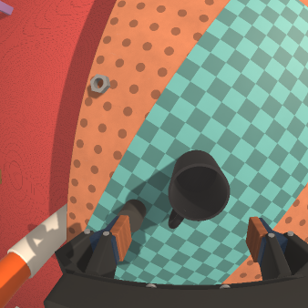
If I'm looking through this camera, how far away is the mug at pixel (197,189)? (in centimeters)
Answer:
Roughly 28.9 centimeters from the viewpoint.
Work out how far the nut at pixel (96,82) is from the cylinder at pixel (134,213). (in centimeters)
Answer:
I get 19.9 centimeters.
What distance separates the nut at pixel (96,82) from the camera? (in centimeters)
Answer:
About 28.6 centimeters.
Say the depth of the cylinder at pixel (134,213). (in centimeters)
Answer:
About 27.4 centimeters from the camera.
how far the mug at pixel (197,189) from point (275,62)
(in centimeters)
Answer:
22.7 centimeters or so.
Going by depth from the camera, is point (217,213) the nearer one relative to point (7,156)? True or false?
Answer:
true
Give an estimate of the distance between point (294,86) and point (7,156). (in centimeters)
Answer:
roughly 168.2 centimeters
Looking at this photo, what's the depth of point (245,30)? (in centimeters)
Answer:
24.0 centimeters, roughly.
